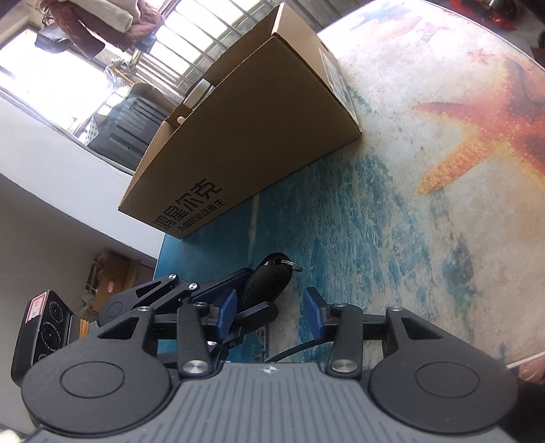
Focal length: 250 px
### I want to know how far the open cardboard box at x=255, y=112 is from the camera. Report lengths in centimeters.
That's 17.8 centimeters.

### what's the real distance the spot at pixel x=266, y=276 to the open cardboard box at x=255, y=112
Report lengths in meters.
Straight line: 0.123 meters.

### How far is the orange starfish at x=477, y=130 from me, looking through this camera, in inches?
Its depth is about 4.4 inches.

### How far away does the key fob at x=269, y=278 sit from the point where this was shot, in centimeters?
About 18.1 centimeters.

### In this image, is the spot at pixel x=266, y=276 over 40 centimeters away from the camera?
no

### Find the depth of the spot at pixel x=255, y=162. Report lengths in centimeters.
I'd say 23.3 centimeters.

